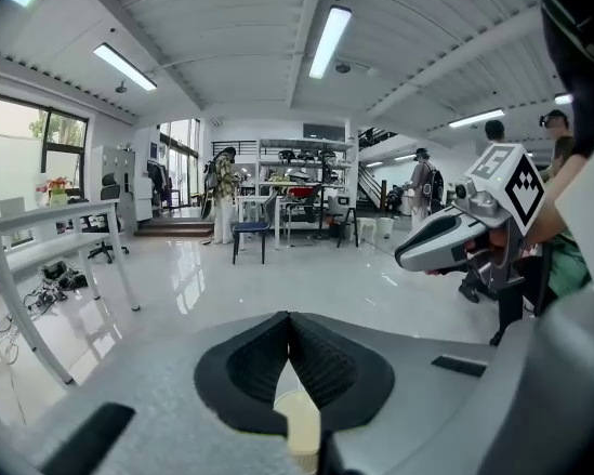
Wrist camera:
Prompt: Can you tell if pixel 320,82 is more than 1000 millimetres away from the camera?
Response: Yes

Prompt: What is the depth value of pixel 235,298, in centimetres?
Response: 119.0 centimetres

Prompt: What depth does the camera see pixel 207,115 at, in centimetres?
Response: 284.5 centimetres

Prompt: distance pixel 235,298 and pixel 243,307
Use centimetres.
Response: 15.0 centimetres

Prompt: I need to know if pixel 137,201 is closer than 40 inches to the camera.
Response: No

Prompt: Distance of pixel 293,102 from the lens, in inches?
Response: 117.5 inches

